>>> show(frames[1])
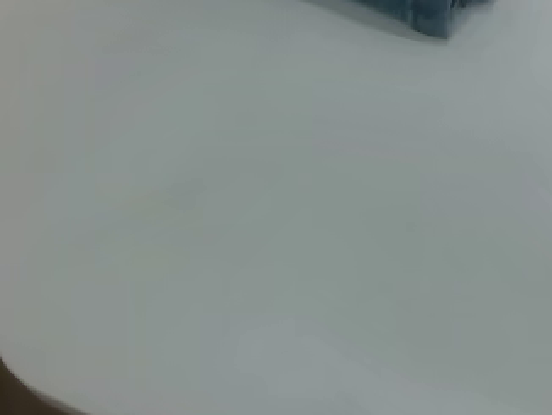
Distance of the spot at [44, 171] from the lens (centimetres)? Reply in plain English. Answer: Depth: 46 cm.
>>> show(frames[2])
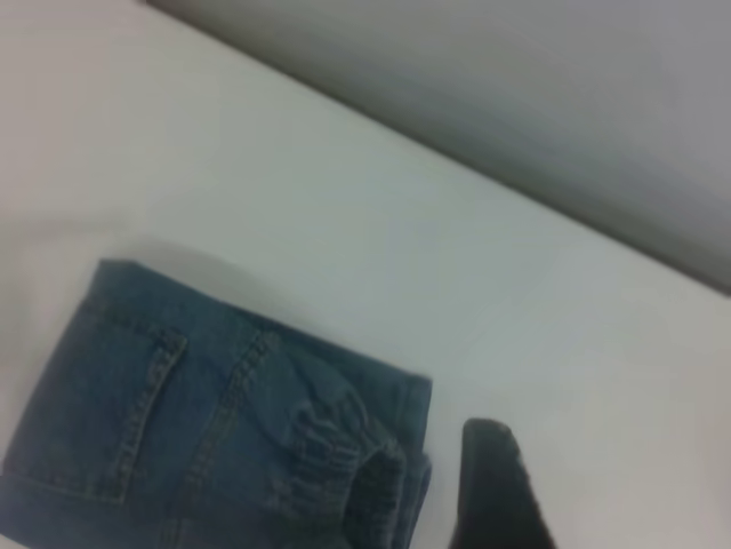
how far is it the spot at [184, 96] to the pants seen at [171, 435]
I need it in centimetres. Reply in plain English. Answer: About 28 cm, straight-line.
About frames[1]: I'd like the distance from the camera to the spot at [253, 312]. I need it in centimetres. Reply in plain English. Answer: Close to 42 cm.
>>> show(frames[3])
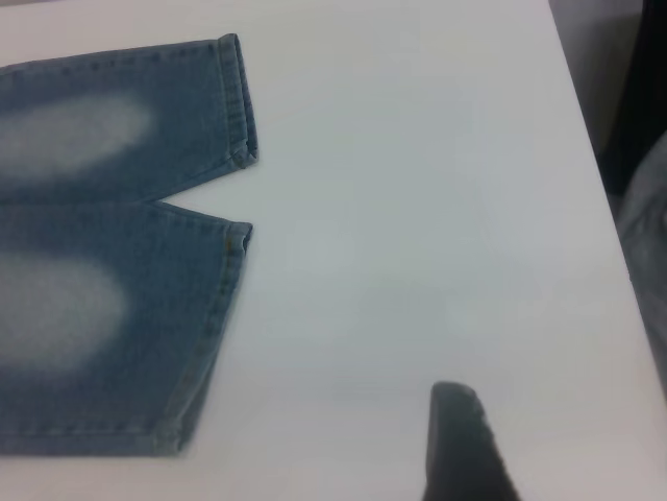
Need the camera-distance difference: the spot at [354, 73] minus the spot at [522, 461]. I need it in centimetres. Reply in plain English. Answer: The gap is 22 cm.
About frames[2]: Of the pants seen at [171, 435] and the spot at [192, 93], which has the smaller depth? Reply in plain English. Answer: the pants seen at [171, 435]
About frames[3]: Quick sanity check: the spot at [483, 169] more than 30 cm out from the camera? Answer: yes
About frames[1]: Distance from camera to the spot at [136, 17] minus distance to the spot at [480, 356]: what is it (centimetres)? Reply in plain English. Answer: The spot at [136, 17] is farther by 9 cm.
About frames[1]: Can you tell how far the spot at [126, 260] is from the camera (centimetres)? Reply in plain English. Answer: Its depth is about 43 cm.
